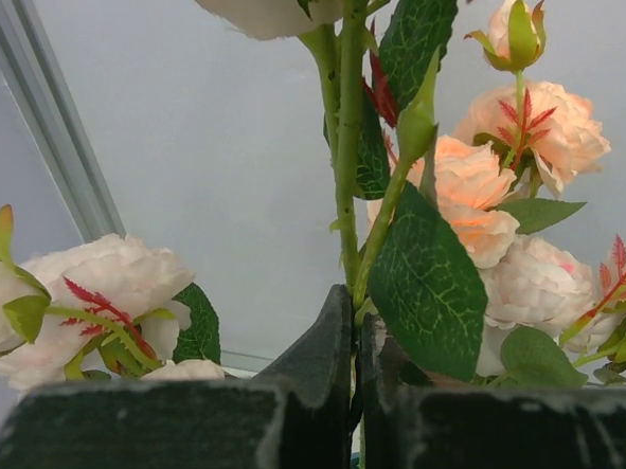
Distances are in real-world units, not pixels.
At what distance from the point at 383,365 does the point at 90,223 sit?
19.23 inches

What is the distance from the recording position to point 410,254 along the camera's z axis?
10.4 centimetres

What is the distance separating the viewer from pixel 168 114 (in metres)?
0.425

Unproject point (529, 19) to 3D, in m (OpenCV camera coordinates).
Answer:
(0.096, -0.096, 0.193)

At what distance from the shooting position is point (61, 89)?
1.411ft

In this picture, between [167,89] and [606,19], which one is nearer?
[606,19]

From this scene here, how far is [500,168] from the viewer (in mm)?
227

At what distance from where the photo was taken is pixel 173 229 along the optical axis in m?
0.516

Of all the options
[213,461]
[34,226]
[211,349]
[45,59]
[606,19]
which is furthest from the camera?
[34,226]

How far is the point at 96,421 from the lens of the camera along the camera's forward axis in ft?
0.111

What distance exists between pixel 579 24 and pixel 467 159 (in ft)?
0.609

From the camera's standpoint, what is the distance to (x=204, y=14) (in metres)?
0.359

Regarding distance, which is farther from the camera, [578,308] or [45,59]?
[45,59]

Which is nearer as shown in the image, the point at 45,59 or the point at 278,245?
the point at 45,59

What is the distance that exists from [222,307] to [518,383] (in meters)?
0.430

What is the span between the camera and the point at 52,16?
39.2 centimetres

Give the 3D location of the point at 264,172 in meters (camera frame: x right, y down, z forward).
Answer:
(-0.044, -0.059, 0.439)

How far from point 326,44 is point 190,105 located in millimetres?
340

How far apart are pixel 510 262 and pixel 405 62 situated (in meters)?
0.131

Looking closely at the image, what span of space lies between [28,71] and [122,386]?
454 mm

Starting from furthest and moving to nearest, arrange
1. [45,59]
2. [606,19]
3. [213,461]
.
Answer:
1. [45,59]
2. [606,19]
3. [213,461]

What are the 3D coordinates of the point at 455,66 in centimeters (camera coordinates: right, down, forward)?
(10.9, -12.8, 33.7)

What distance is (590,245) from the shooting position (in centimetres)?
40.8
